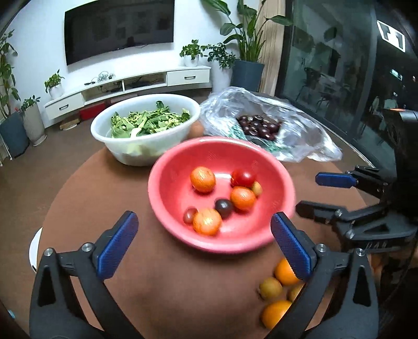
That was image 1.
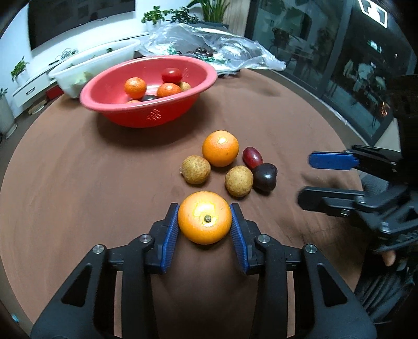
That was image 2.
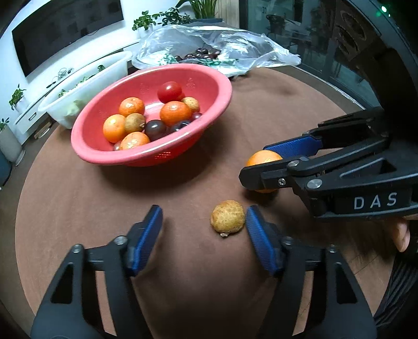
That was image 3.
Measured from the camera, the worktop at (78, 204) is 14.6 cm away.
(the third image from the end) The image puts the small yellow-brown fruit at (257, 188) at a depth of 23.8 cm.
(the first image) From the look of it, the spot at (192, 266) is 17.0 cm from the camera.
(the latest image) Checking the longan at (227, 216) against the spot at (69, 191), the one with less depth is the longan at (227, 216).
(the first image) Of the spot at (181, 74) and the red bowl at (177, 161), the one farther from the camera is the spot at (181, 74).
